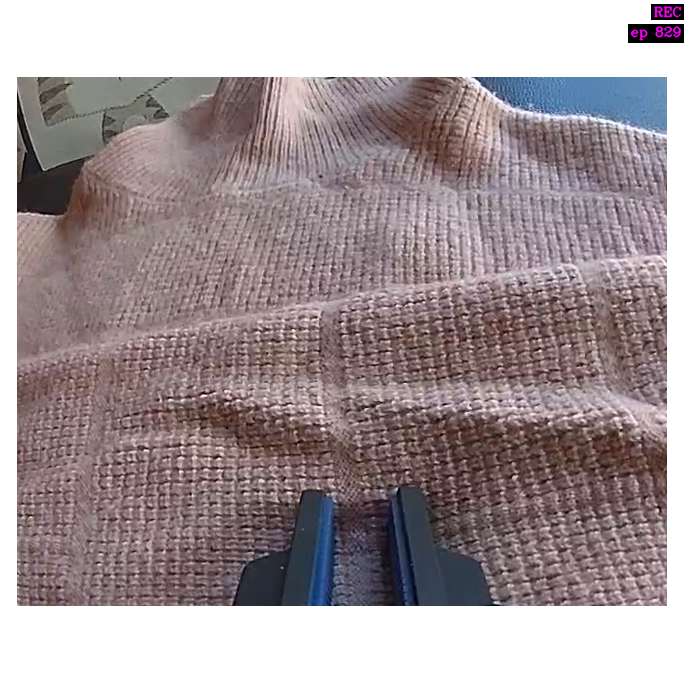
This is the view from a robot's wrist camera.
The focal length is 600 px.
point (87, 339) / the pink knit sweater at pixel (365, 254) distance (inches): 4
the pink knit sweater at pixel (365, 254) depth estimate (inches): 7
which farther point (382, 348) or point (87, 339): point (87, 339)
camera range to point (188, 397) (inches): 6
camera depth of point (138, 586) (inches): 4
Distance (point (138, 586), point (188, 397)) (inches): 2
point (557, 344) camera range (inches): 5
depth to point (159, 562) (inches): 5
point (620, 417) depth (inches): 4
